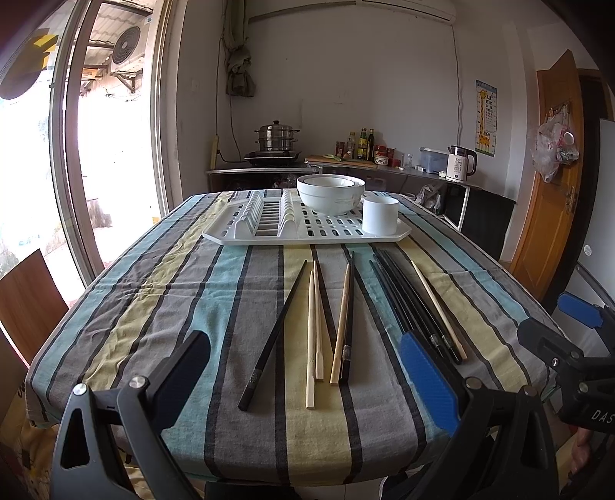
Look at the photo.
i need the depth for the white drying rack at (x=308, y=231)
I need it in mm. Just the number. 437
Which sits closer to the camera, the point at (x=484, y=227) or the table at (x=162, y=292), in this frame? table at (x=162, y=292)
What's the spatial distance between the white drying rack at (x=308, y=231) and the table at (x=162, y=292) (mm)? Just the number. 275
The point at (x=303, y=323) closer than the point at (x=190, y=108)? Yes
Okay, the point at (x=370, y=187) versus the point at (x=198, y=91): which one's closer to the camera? point at (x=198, y=91)
